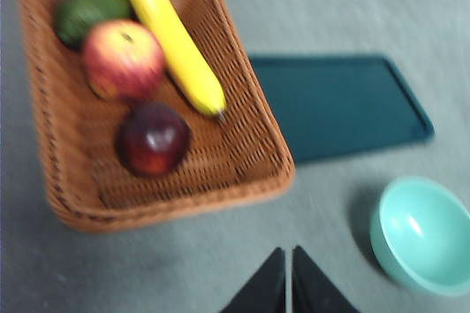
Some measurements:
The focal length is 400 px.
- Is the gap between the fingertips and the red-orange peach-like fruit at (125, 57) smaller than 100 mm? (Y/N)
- N
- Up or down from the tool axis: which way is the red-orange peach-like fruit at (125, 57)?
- up
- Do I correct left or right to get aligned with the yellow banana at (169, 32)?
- left
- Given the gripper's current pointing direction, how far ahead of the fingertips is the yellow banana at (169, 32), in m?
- 0.322 m
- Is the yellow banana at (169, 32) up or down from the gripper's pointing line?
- up
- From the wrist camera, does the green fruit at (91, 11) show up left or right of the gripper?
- left
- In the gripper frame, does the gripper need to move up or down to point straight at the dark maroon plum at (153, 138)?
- down
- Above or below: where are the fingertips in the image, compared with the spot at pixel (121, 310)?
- above
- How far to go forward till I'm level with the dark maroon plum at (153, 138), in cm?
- 20.8 cm
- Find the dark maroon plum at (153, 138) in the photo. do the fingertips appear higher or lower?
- lower
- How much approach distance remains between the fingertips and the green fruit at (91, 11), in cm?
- 30.0 cm
